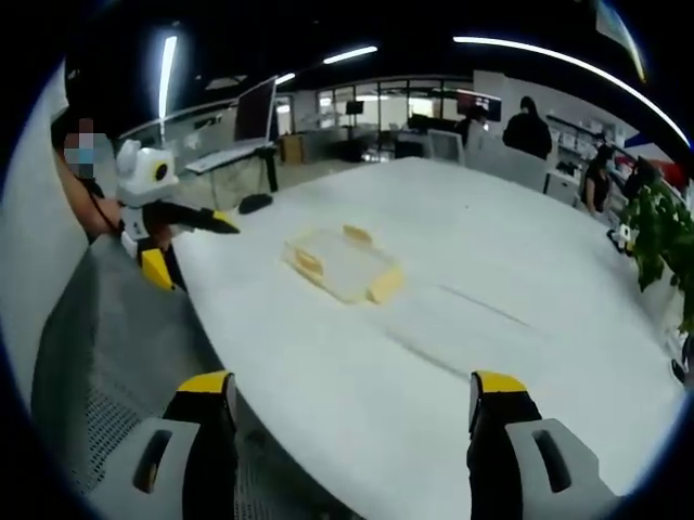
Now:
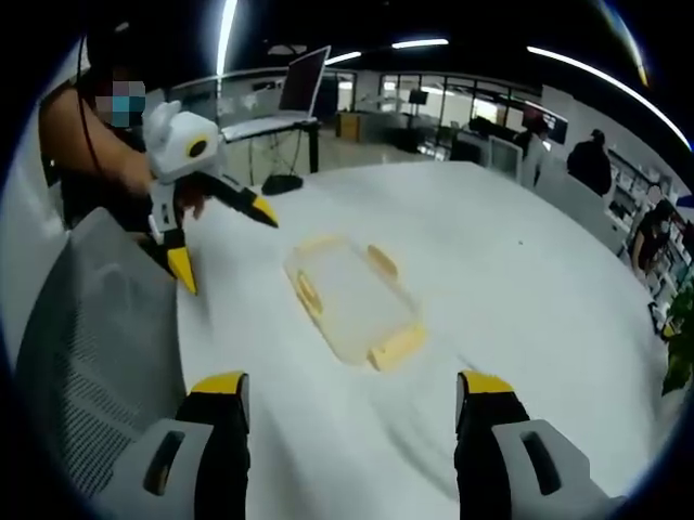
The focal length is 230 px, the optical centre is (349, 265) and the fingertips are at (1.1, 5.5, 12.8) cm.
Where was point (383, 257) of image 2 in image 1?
[356, 230]
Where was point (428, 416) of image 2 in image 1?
[425, 323]
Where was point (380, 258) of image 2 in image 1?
[354, 232]
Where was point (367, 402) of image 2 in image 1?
[371, 324]
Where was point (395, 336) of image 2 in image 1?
[379, 279]
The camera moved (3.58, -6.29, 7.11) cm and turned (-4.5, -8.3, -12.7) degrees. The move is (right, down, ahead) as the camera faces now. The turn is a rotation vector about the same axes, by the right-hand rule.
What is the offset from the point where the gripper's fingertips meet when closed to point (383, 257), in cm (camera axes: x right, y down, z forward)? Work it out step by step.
Same point in image 1: (356, 230)
Lens distortion: small
With the camera's turn undone = (356, 230) rotated by (4.5, 8.3, 12.7) degrees = (400, 217)
Disparity in y = 217 - 257 = -40 px
Pixels from centre = 217 - 265 = -48 px
Depth = (focal length * move down - pixels from centre * move ahead) / disparity = (230 * (-6.29) - (-48) * 7.11) / (-40) = (-1446.7 - (-341.28)) / (-40) = -1105.42 / (-40) = 27.6 cm
Right of the camera = (x - centre x) * depth / focal length = (383 - 349) * 27.6 / 230 = 4.1 cm
Down from the camera = (y - centre y) * depth / focal length = (257 - 265) * 27.6 / 230 = -1.0 cm
From the fingertips = (right, down, depth) - fingertips = (4.1, -1.0, 27.6) - (1.1, 5.5, 12.8) = (3.0, -6.5, 14.8) cm
Between the fingers? no
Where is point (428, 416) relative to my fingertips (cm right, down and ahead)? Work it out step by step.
Same point in image 1: (425, 323)
Lens distortion: too large to triangulate
Estimated depth ≈ 15.9 cm
Right of the camera ≈ 6.8 cm
Down from the camera ≈ 13.1 cm
From the fingertips = (right, down, depth) - fingertips = (6.8, 13.1, 15.9) - (1.1, 5.5, 12.8) = (5.7, 7.6, 3.1) cm
Between the fingers? no
